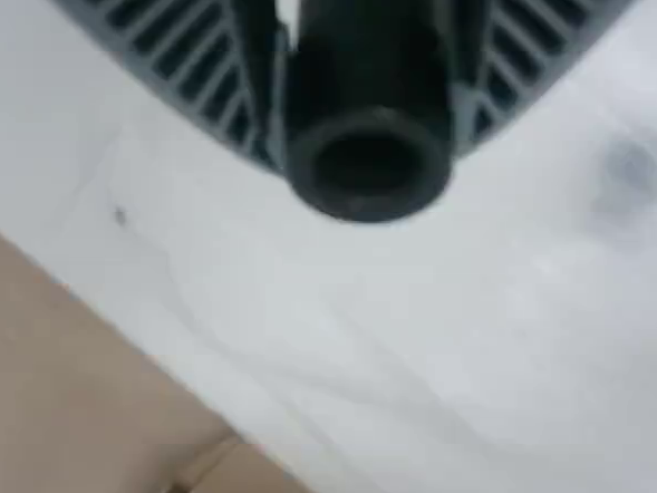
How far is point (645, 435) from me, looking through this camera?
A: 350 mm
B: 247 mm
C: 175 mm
A

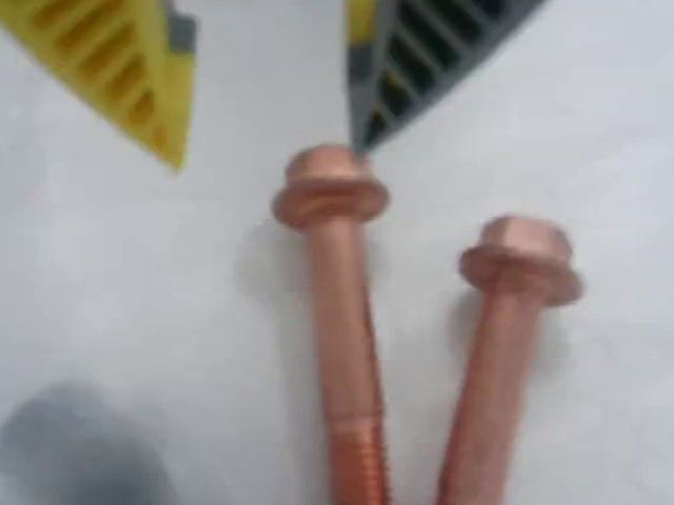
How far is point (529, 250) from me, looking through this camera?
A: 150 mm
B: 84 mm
A

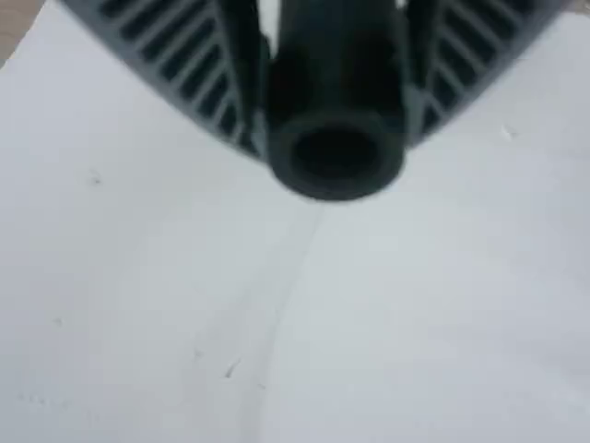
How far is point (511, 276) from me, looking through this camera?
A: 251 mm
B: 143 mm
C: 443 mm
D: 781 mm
A

